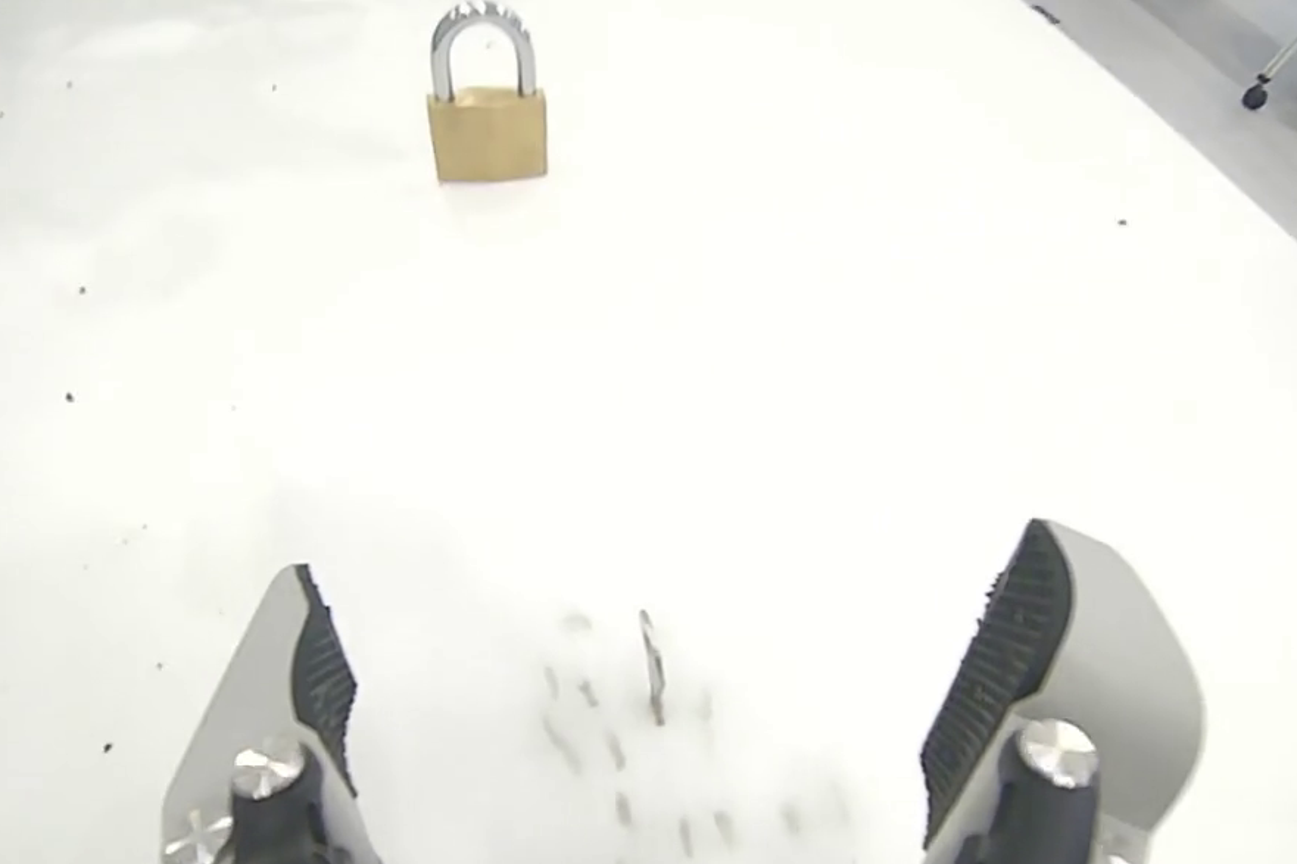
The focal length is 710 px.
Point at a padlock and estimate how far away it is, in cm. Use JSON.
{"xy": [486, 130], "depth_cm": 26.4}
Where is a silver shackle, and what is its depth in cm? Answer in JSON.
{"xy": [480, 12], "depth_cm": 23.7}
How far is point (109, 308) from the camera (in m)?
0.238
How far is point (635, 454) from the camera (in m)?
0.224
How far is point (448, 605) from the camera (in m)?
0.193
